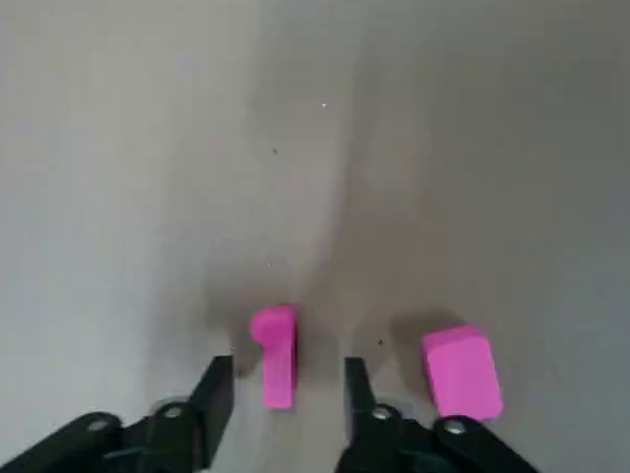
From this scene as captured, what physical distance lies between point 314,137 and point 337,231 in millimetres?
36

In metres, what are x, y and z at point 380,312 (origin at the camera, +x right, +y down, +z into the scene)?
(0.026, 0.030, 0.158)

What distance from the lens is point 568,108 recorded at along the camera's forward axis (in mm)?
145

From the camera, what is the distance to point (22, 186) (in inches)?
6.24

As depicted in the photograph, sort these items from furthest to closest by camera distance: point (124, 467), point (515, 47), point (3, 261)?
point (3, 261) > point (515, 47) > point (124, 467)

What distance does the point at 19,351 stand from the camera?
0.552 feet

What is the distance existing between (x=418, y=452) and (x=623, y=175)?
0.405 feet

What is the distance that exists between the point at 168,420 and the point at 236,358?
0.062 meters

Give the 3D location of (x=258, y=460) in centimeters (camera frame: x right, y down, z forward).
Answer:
(-2.4, 9.5, 17.0)

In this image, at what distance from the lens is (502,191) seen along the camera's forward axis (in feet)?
0.491

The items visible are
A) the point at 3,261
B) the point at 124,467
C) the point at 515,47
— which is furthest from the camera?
the point at 3,261

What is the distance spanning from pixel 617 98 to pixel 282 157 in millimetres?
120

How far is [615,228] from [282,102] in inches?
5.13

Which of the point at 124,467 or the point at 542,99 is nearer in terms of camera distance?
the point at 124,467

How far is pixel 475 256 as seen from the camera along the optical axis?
15.3 centimetres

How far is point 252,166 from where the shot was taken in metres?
0.153

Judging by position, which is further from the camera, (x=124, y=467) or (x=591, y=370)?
(x=591, y=370)

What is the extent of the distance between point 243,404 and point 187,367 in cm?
2.8

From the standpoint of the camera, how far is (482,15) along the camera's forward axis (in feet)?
0.466

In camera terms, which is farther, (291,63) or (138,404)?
(138,404)

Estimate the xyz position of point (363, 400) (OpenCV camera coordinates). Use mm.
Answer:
(14, 46, 114)

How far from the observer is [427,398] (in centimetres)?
16.2

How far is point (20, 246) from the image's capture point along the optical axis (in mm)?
162
